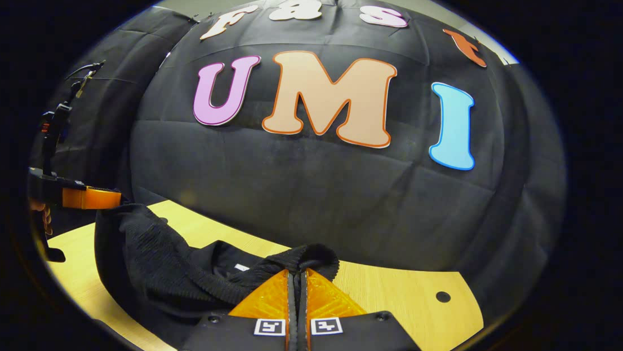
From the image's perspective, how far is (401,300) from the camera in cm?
28.2

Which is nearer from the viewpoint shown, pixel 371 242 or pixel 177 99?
pixel 371 242

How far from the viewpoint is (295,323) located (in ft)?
0.195

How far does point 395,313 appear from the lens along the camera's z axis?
24.0cm

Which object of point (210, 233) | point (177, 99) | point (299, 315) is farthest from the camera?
point (177, 99)

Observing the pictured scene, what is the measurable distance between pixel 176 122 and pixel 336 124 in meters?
0.581

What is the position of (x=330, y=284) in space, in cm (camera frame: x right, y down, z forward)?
(1.5, 8.0, 10.2)

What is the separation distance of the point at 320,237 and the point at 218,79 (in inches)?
27.18

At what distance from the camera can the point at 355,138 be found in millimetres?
469

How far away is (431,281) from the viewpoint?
1.169 ft

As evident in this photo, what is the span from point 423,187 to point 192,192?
74.2 centimetres

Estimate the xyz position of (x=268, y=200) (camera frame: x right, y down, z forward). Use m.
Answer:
(-0.124, 0.078, 0.523)

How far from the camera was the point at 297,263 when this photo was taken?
5.27 inches

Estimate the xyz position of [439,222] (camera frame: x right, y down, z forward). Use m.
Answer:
(0.380, 0.135, 0.432)

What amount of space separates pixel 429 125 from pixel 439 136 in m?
0.044

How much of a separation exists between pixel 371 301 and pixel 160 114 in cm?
100.8

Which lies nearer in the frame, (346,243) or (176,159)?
(346,243)

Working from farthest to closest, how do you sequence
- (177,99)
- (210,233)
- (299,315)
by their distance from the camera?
(177,99) > (210,233) > (299,315)

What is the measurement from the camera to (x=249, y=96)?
1.674ft

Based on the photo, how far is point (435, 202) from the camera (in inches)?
17.15

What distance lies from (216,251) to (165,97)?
75.4 cm

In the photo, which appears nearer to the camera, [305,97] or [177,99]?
[305,97]

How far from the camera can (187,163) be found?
558 mm
